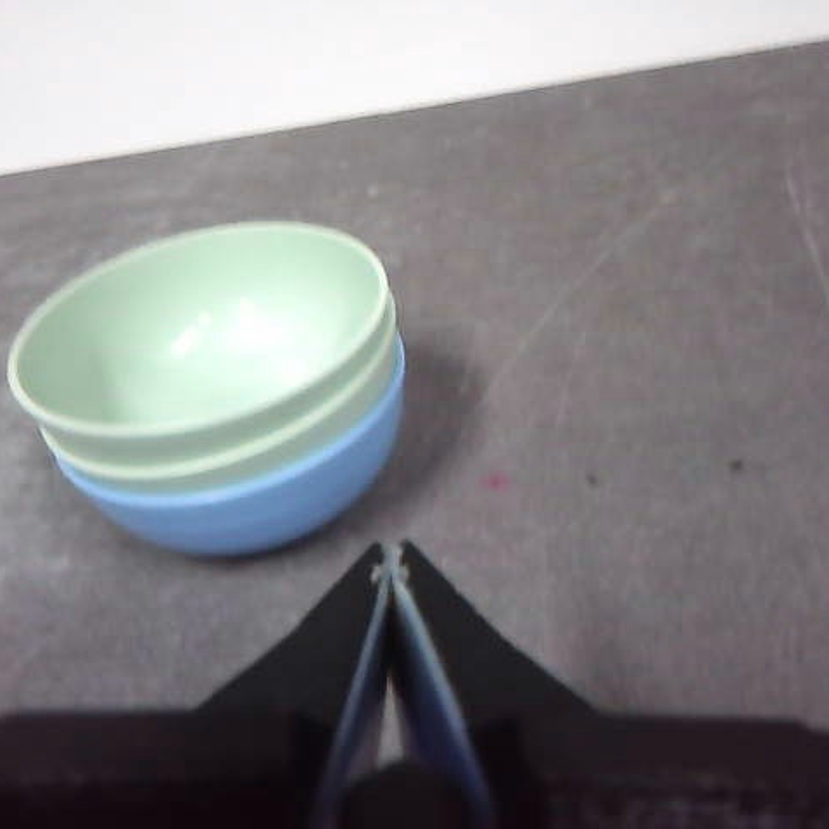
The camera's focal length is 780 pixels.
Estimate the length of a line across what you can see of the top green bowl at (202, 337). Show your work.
Physical size ≈ 12.9 cm
Edges: (19, 402), (386, 280)
Apparent size = √((386 − 19)² + (402 − 280)²) = 387 px
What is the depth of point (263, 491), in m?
0.252
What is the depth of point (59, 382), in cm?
29.6
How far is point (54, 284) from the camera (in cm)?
54.3
